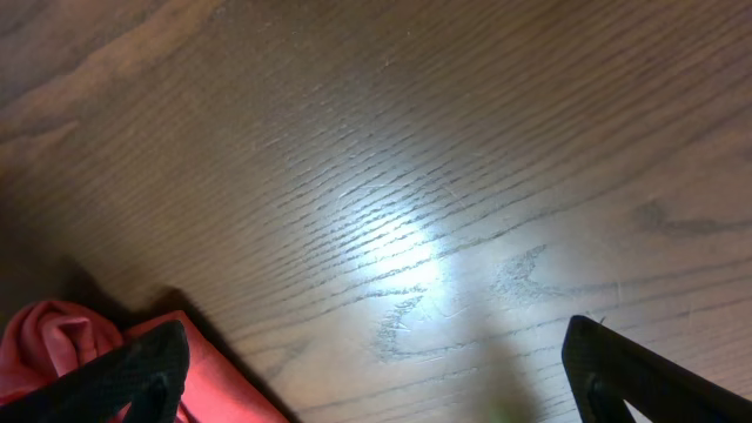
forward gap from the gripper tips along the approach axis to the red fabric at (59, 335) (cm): 10.3
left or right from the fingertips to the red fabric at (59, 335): left
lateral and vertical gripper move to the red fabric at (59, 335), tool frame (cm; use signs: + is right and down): [-19.1, 9.3]
